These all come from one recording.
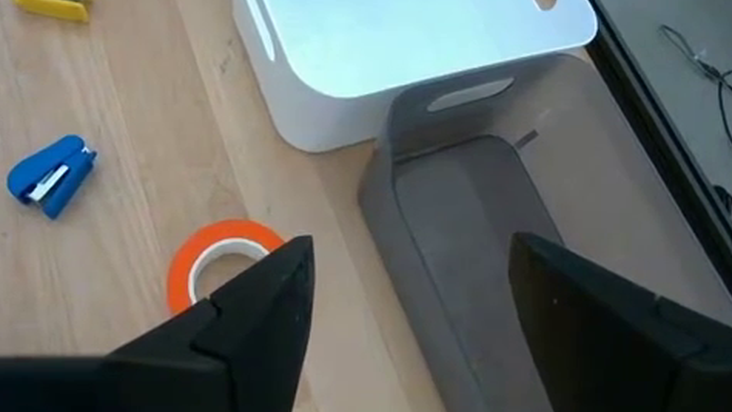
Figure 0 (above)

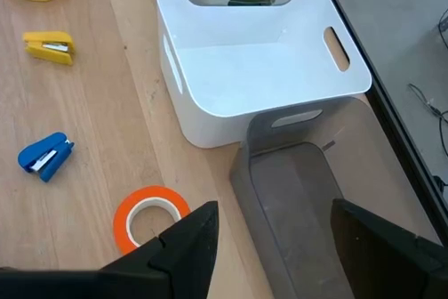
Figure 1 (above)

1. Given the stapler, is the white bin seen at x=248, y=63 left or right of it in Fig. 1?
right
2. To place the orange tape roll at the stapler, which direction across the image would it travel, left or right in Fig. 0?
left
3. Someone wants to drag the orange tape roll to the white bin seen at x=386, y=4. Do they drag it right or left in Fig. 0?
right
